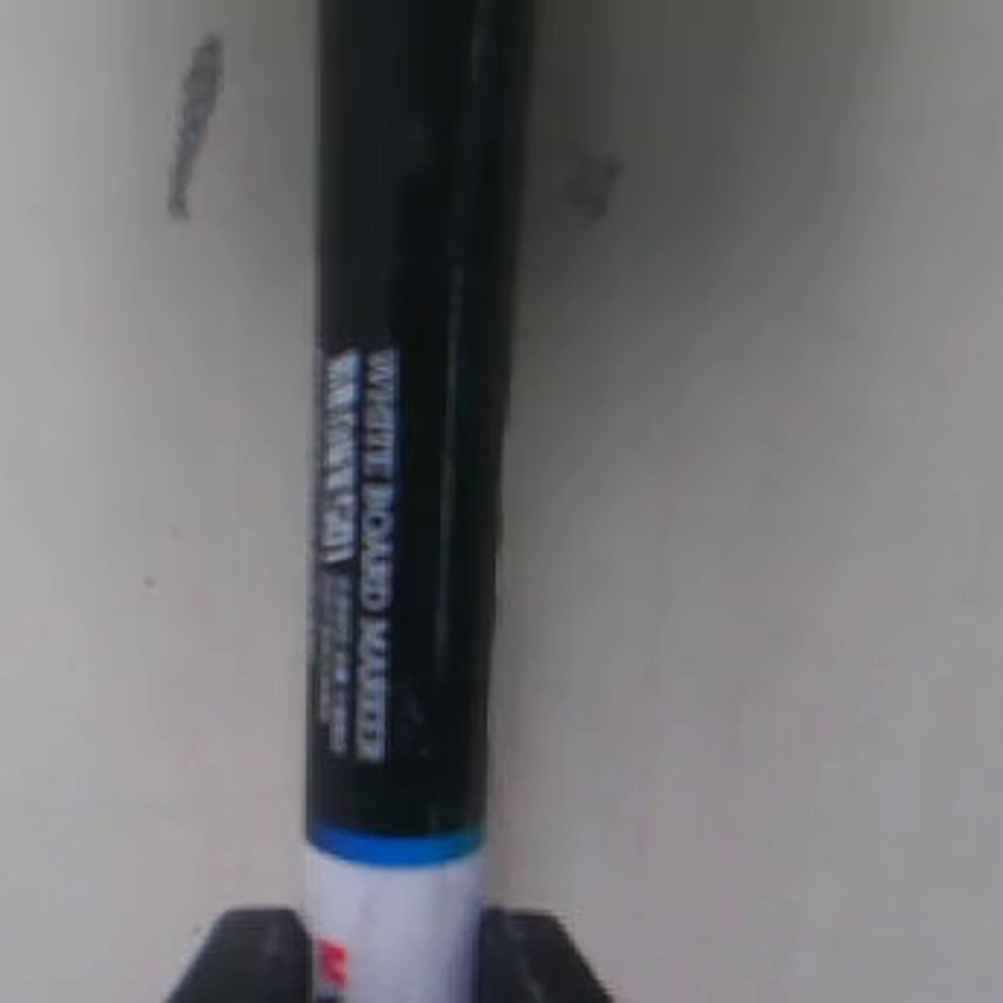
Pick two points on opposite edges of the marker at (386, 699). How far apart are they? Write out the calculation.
Physical size ≈ 1.3 cm
Edges: (309, 697), (487, 702)
Apparent size = sqrt((487 - 309)^2 + (702 - 697)^2) = 178 px
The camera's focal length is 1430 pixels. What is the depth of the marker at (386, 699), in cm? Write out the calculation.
Distance from the camera = focal length * physical size / apparent size = 1430 * 1.3 / 178 = 10.4 cm
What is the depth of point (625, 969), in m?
0.138
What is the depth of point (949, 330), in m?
0.115
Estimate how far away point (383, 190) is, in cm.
9.0
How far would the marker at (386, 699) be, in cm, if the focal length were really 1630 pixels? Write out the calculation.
Distance from the camera = focal length * physical size / apparent size = 1630 * 1.3 / 178 = 11.9 cm
